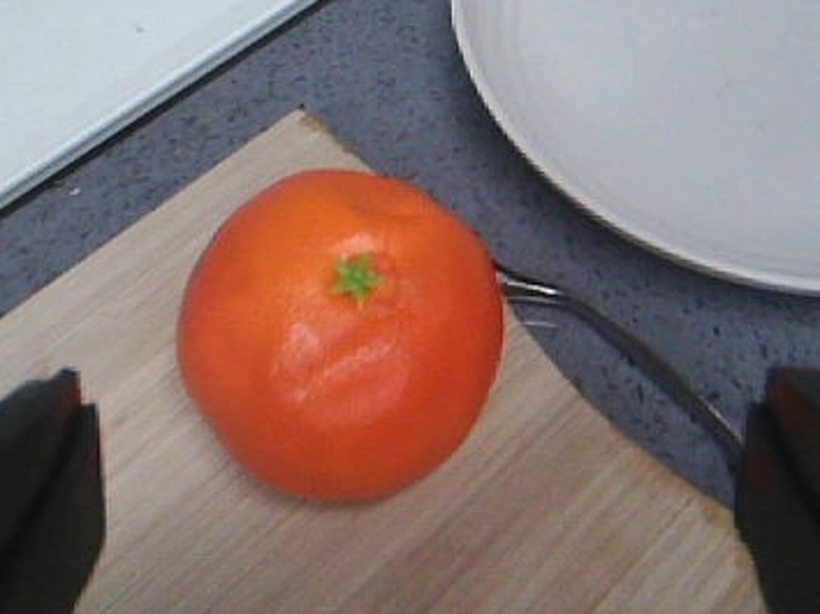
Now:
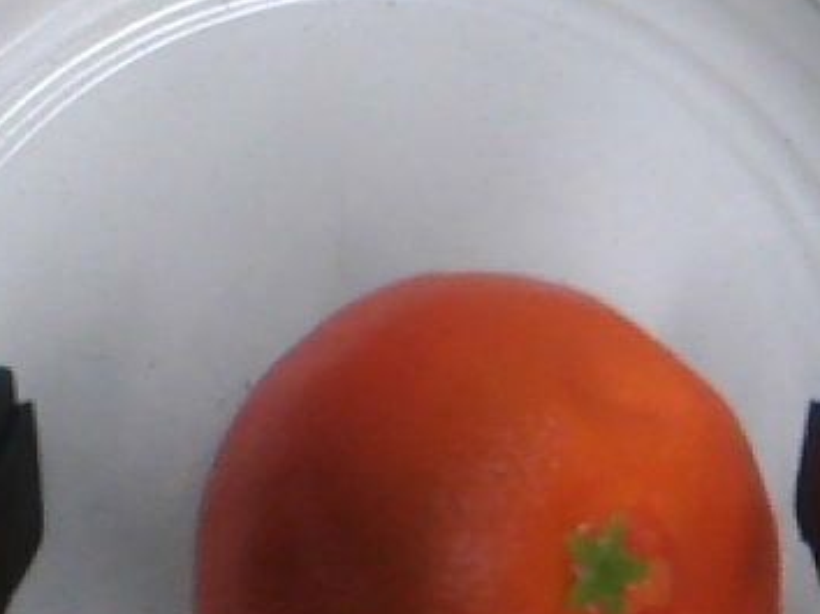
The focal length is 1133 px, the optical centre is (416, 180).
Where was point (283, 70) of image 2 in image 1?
out of view
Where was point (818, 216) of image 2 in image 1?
out of view
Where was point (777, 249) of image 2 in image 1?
out of view
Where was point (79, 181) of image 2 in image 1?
out of view
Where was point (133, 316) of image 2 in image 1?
out of view
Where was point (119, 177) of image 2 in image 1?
out of view
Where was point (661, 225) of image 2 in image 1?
out of view
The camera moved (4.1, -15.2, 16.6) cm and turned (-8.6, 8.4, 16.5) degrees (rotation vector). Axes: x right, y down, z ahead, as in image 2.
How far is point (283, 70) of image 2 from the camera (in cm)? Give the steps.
In image 1: out of view, so can't triangulate
Depth ≈ 20.0 cm
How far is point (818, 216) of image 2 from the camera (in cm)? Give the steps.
In image 1: out of view, so can't triangulate
Depth ≈ 18.6 cm
